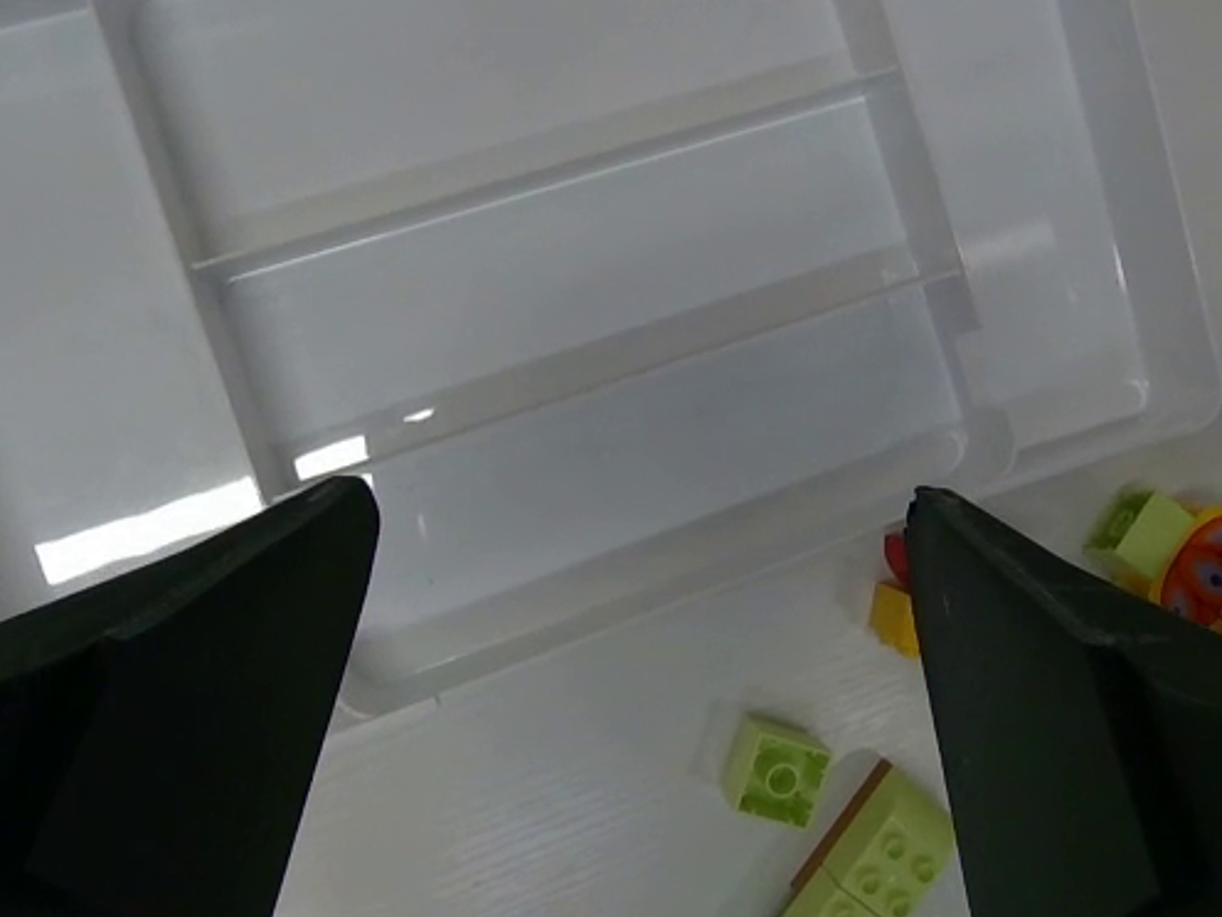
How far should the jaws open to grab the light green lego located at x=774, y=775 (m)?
0.036 m.
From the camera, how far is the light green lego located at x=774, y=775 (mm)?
368 mm.
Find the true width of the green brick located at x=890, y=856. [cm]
3.6 cm.
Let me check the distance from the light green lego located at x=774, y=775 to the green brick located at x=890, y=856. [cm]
5.3 cm.
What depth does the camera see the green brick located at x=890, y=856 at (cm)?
36.5 cm.
